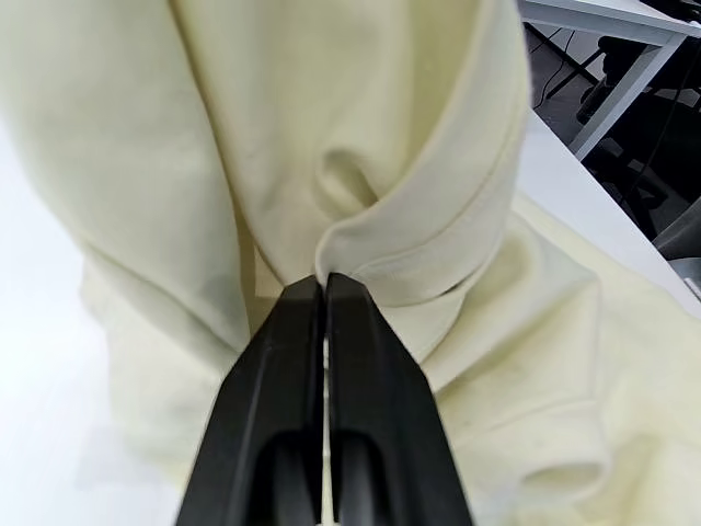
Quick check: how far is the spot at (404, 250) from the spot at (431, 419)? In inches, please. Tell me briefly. They're about 2.0 inches apart.
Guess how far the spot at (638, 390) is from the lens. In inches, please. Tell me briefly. 6.3 inches from the camera.
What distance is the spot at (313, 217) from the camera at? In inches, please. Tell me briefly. The camera is 3.6 inches from the spot at (313, 217).
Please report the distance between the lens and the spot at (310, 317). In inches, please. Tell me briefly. Somewhere near 2.9 inches.
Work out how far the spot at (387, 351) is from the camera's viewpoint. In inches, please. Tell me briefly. Depth: 2.5 inches.
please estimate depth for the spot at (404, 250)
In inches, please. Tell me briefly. About 3.8 inches from the camera.
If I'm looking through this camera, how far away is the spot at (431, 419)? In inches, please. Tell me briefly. Around 2.3 inches.
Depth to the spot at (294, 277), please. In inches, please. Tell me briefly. Maybe 4.0 inches.
